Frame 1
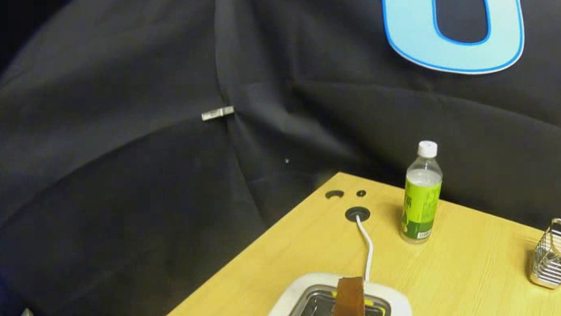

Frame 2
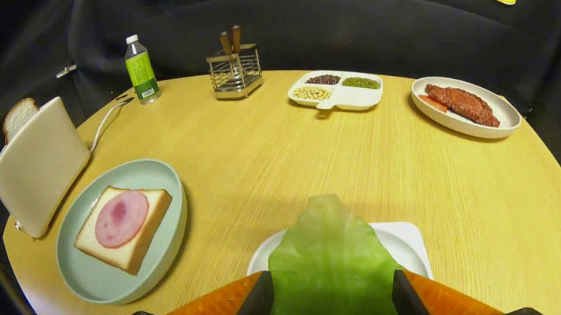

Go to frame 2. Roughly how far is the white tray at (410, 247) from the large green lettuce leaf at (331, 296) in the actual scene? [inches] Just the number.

3.5

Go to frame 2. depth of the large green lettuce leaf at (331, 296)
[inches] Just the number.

4.7

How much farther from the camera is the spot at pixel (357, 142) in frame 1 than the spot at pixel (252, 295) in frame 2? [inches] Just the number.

23.2

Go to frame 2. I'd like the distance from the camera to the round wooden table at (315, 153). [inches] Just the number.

12.4

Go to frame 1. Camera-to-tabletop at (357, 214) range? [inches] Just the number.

22.4

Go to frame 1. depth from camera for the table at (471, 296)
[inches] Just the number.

11.0

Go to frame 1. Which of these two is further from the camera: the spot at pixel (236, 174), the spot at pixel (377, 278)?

spot at pixel (236, 174)

